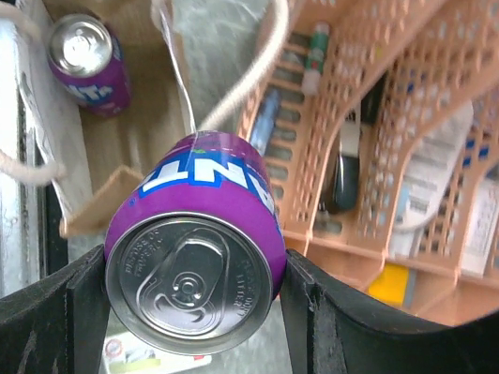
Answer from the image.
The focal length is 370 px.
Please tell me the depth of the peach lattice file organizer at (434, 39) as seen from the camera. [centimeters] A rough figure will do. The estimated depth of the peach lattice file organizer at (434, 39) from the camera is 36 centimeters.
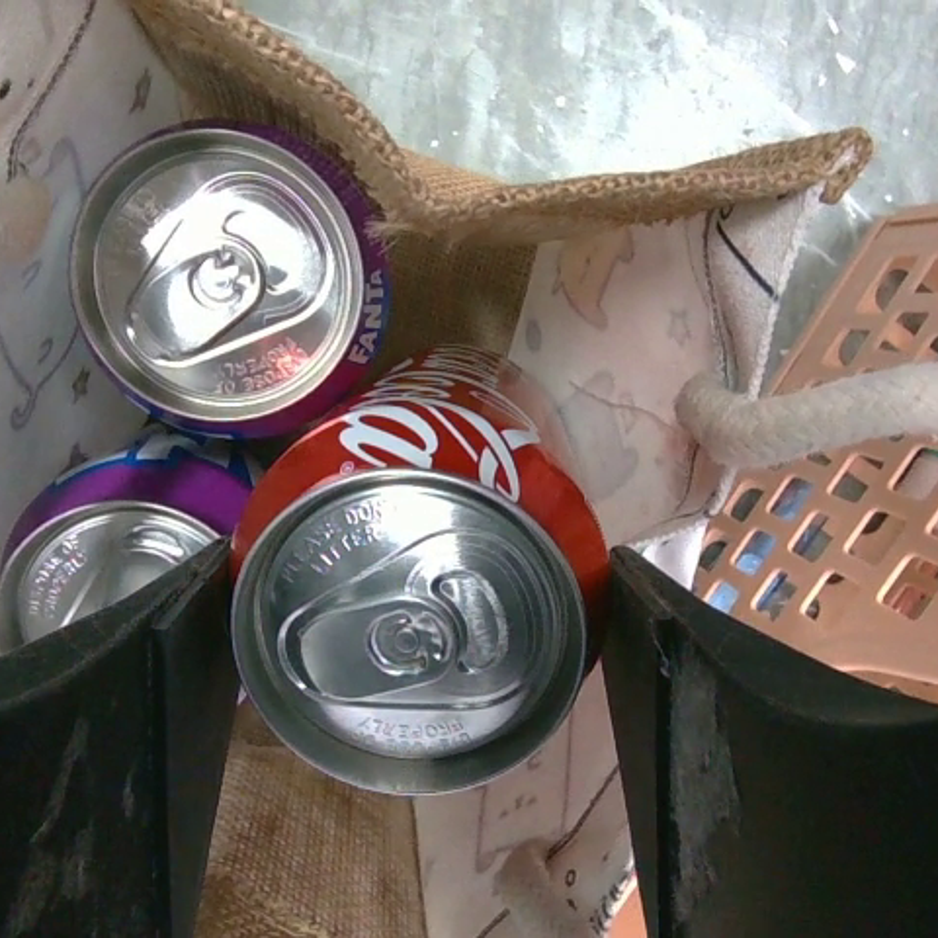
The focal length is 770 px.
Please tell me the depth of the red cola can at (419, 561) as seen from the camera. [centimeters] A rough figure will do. The estimated depth of the red cola can at (419, 561) from the camera is 11 centimeters.
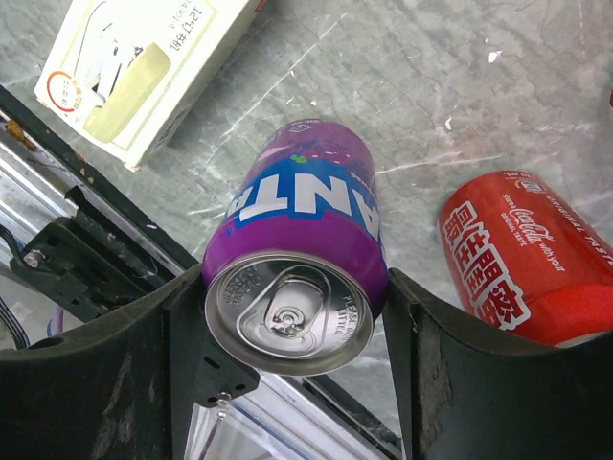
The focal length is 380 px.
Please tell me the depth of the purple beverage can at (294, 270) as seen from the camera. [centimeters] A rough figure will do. The estimated depth of the purple beverage can at (294, 270) from the camera is 11 centimeters.
